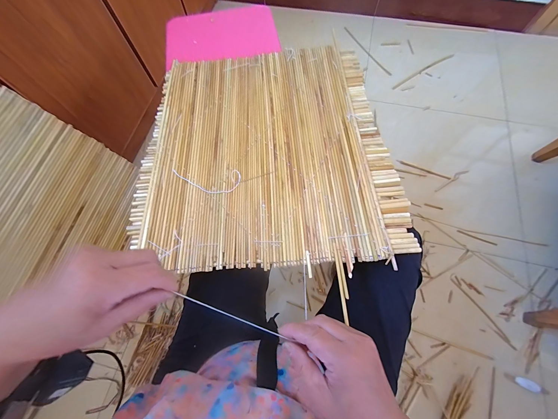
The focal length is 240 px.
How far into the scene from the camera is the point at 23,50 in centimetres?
55.1

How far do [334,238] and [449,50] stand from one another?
1331 mm

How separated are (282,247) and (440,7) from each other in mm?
1465

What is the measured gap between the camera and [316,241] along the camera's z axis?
0.333m

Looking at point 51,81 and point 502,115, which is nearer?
point 51,81

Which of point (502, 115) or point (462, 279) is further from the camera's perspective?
point (502, 115)

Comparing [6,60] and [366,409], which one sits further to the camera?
[6,60]

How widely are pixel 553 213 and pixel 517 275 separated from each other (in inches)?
9.88

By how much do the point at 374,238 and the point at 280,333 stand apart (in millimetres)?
172

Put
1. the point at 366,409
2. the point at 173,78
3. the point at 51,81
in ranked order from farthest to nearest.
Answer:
the point at 51,81 > the point at 173,78 > the point at 366,409

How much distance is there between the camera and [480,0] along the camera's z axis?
1.065 m

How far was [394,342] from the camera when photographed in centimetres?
34.3

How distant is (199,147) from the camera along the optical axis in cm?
42.2

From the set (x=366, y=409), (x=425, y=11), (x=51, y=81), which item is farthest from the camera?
(x=425, y=11)

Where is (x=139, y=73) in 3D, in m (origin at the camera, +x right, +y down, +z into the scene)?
(-0.498, -0.485, 0.854)

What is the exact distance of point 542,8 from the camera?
1054 mm

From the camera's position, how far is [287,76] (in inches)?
18.67

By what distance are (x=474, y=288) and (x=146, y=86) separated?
1319 millimetres

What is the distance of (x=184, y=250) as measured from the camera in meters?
0.347

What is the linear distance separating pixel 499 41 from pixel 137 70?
162.3cm

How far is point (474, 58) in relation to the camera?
3.627 feet

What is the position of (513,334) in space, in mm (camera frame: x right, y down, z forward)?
(694, 369, 708)

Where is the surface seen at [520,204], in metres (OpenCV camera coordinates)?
(0.853, -0.018, 0.845)
